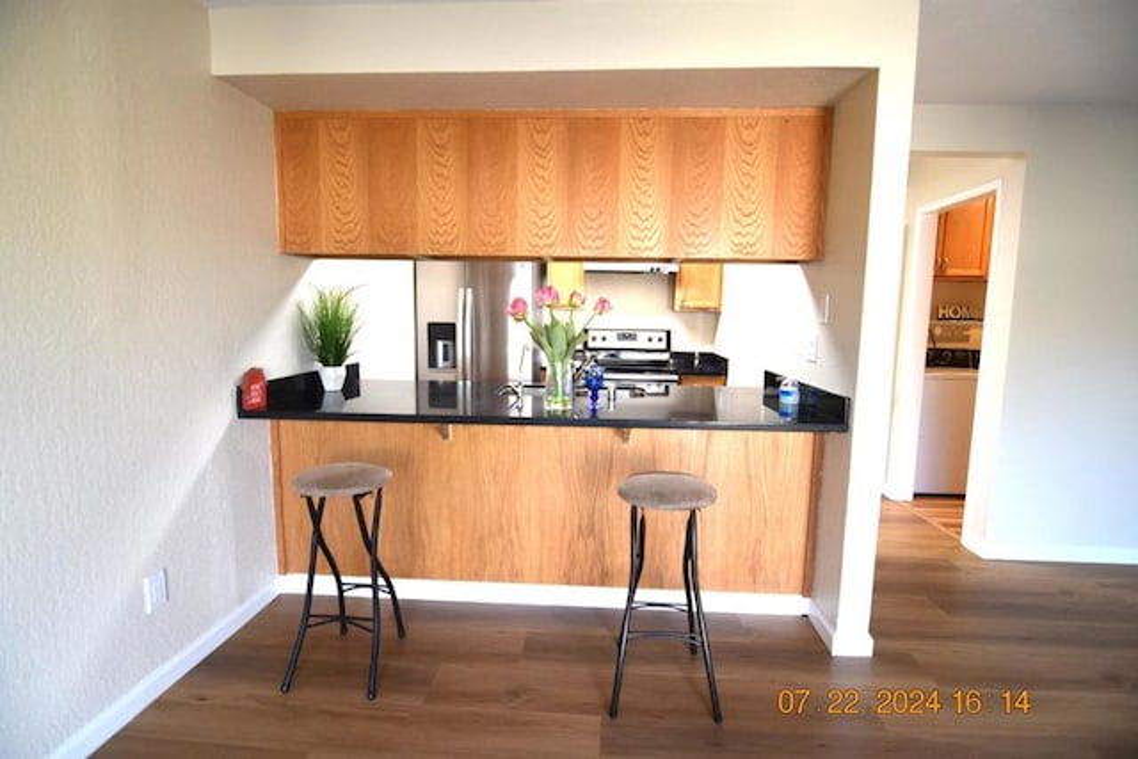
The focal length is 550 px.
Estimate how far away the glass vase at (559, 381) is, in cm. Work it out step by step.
Endpoints: (559, 359), (558, 411)
Physical span ≈ 22.0 cm
Apparent span = sqrt((559 - 558)^2 + (411 - 359)^2) = 52 px
Depth = focal length * physical span / apparent span = 550 * 22.0 / 52 = 232.7 cm
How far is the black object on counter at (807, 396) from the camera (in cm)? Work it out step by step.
Endpoints: (763, 390), (848, 418)
Physical span ≈ 36.6 cm
Apparent span = sqrt((848 - 763)^2 + (418 - 390)^2) = 89 px
Depth = focal length * physical span / apparent span = 550 * 36.6 / 89 = 226.2 cm
